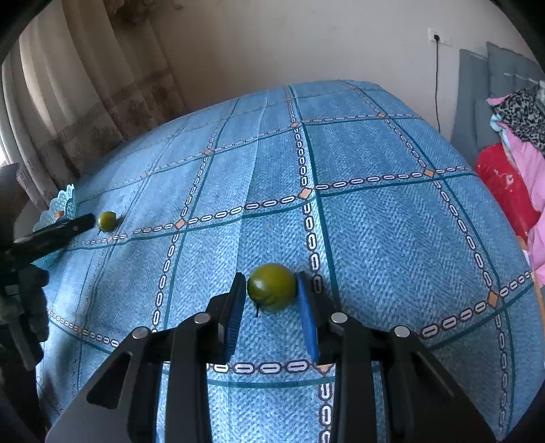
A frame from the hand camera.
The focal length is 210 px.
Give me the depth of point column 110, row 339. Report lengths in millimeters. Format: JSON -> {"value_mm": 132}
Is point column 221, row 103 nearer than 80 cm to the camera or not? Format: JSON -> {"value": true}
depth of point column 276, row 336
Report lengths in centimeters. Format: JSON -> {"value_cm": 11.4}
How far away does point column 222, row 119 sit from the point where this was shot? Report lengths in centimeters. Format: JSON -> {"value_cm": 35.9}
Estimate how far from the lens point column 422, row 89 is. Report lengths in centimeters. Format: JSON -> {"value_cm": 78.7}
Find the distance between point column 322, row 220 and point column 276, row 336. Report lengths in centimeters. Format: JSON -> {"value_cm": 8.8}
